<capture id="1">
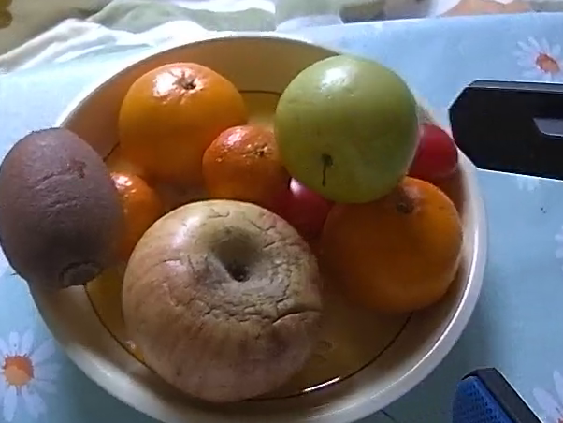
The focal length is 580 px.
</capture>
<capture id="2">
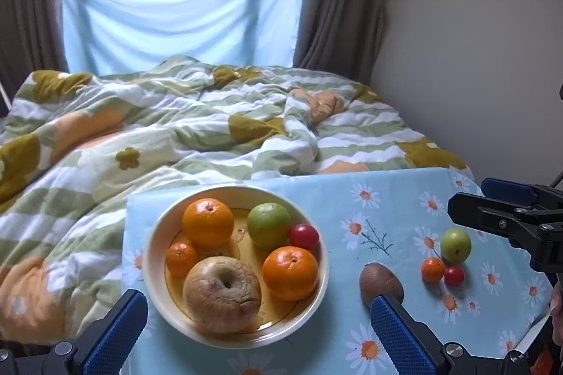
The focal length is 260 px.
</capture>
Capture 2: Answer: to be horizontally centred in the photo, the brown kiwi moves left.
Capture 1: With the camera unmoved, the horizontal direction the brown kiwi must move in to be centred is right.
